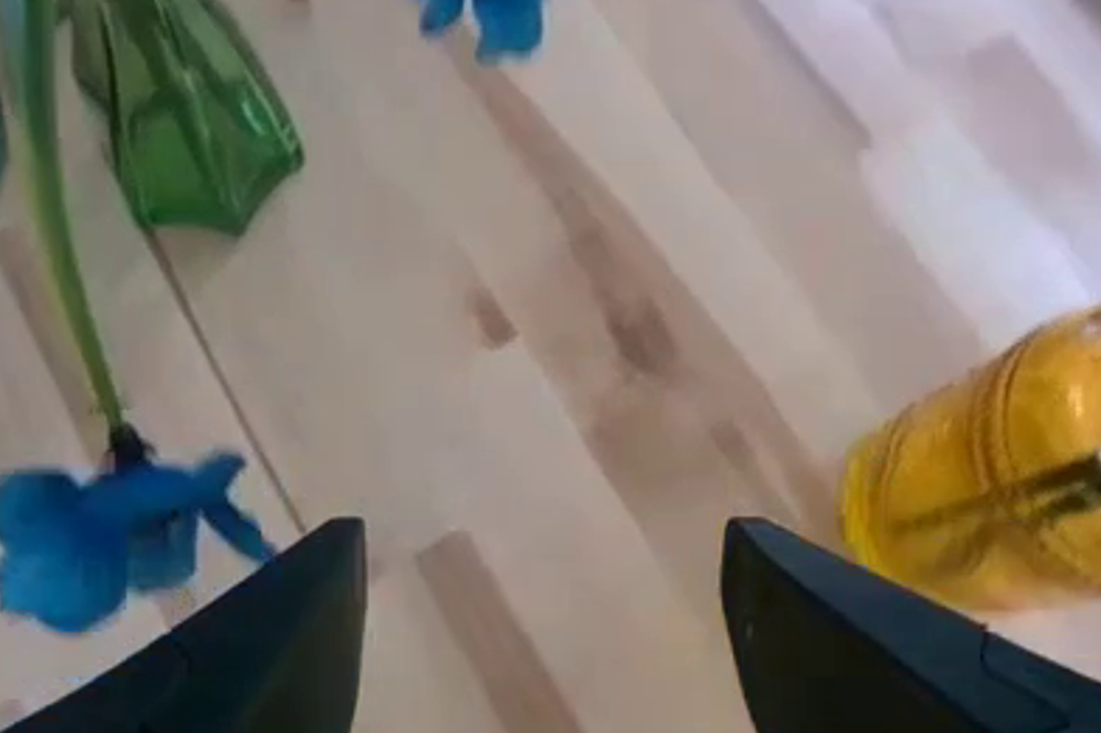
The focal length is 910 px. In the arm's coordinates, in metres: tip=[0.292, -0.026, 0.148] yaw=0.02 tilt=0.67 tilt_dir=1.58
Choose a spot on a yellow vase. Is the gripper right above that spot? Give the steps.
Yellow vase: at (1077, 461)
Spot straight below the gripper: (513, 644)
Error right in the image ≈ 0.117 m
Error up in the image ≈ 0.033 m
Image right, in the arm's axes = (cos(yaw), sin(yaw)) = (cos(0.02), sin(0.02)) = (1.000, 0.020)
Image up, in the arm's axes = (-sin(yaw), cos(yaw)) = (-0.020, 1.000)
Move = error right * image right + error up * image up = 0.117 * (1.000, 0.020) + 0.033 * (-0.020, 1.000) = (0.116, 0.035) m
New position = tip + move = (0.292, -0.026) + (0.116, 0.035) = (0.408, 0.009) m
Distance to move = sqrt(0.116^2 + 0.035^2) = 0.121 m
Lined up (within 0.02 m)? 0.121 >= 0.02, so no
